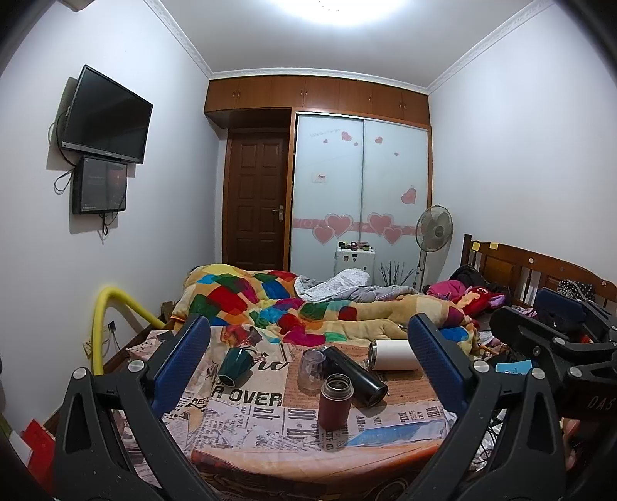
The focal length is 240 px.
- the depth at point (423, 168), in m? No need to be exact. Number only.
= 2.30
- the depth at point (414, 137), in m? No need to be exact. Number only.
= 2.24
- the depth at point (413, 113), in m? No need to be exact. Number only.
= 2.17
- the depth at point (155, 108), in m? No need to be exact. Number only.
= 1.28
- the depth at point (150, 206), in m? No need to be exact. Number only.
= 1.49
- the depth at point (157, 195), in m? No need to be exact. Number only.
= 1.57
